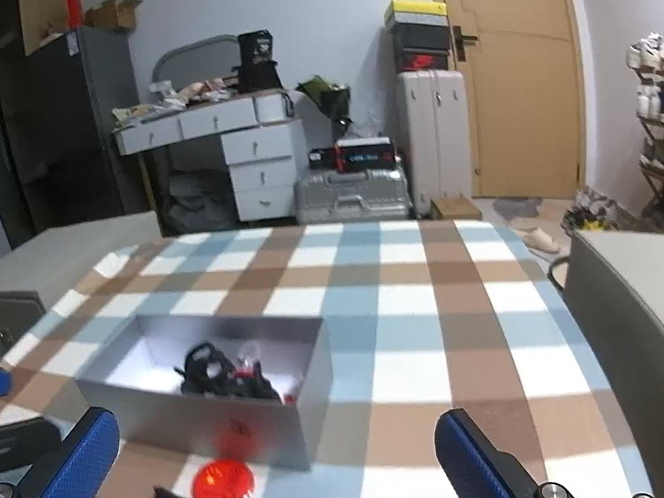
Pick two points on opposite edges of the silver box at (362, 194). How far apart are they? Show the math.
Actual size ≈ 45.9 cm
Opposite edges: (296, 198), (407, 192)
Size in the image = sqrt((407 - 296)^2 + (198 - 192)^2) = 111 px
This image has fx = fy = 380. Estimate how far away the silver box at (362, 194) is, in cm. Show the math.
Depth = focal length * actual size / size in the image = 380 * 45.9 / 111 = 157.1 cm
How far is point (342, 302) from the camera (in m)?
0.419
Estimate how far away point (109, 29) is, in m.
1.727
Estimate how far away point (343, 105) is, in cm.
175.5
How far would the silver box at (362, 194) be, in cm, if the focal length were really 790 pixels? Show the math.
Depth = focal length * actual size / size in the image = 790 * 45.9 / 111 = 326.7 cm
